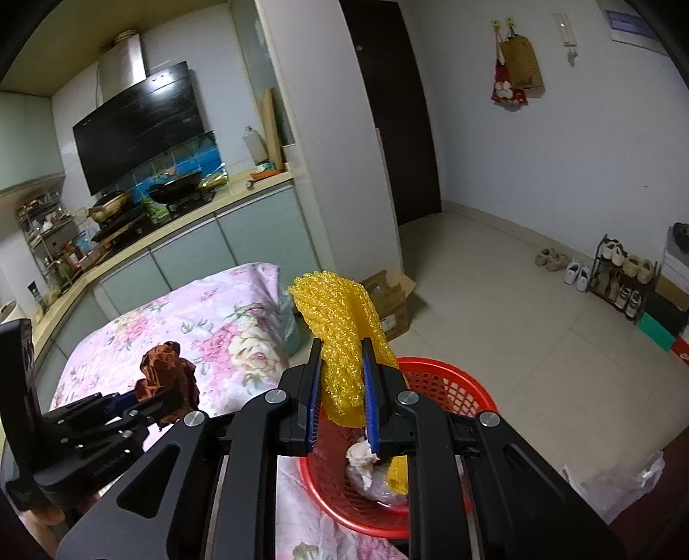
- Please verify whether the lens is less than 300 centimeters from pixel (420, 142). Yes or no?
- Yes.
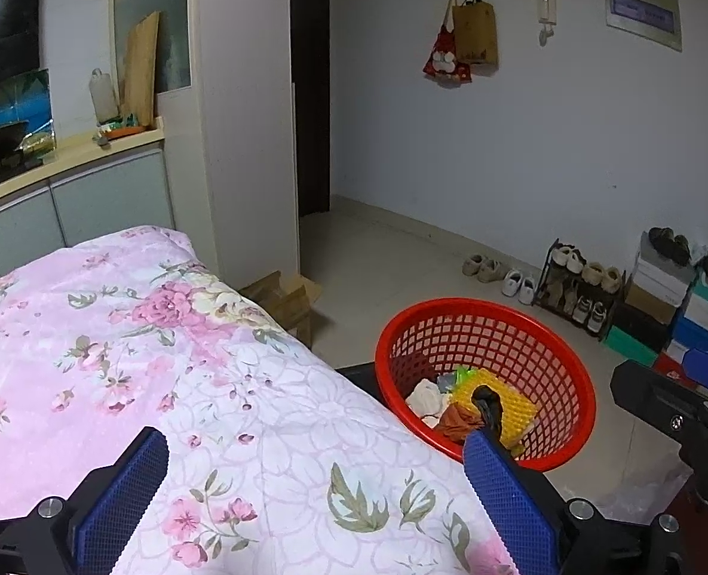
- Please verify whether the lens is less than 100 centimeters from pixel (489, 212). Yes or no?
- No.
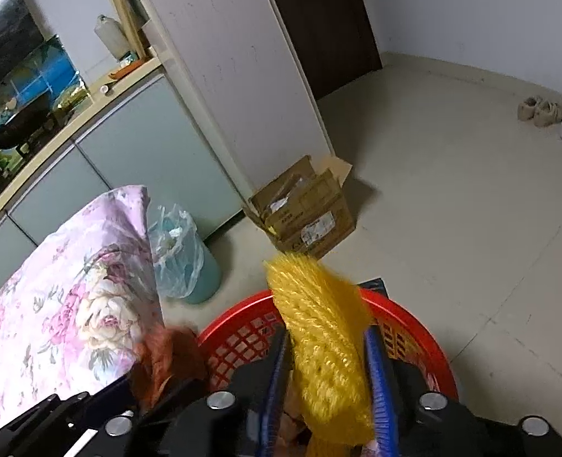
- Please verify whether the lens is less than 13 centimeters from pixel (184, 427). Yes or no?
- Yes.
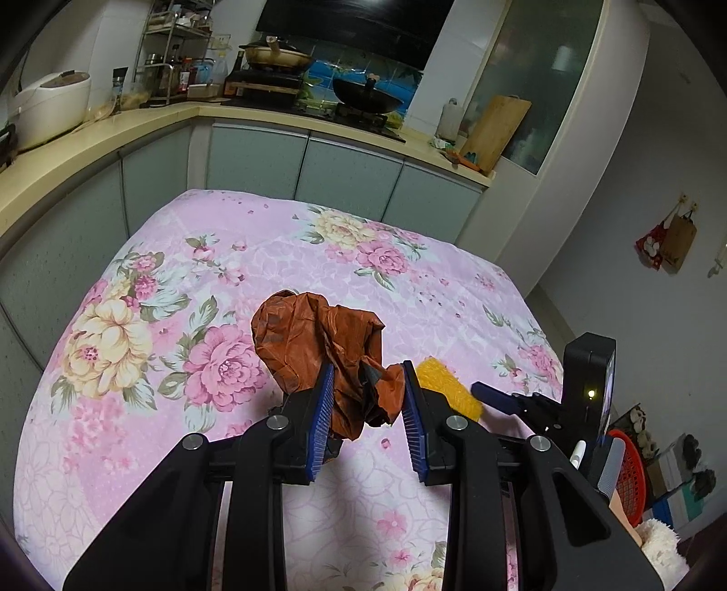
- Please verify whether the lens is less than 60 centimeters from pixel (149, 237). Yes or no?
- Yes.
